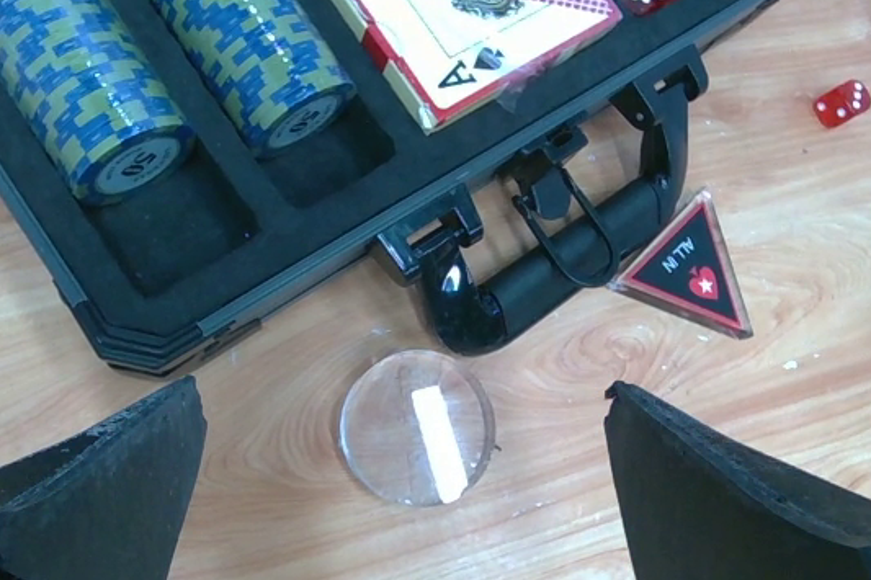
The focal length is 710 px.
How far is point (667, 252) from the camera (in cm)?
30.4
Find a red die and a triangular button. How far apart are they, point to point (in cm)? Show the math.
Red die: at (844, 103), depth: about 34.1 cm
Triangular button: at (680, 275), depth: about 30.4 cm
Difference across the image: about 12.8 cm
Depth difference = 34.1 - 30.4 = 3.7 cm
Total distance = sqrt(difference across the image^2 + depth difference^2) = sqrt(12.8^2 + 3.7^2) = 13.3 cm
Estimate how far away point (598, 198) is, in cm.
30.9
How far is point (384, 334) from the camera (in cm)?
27.0
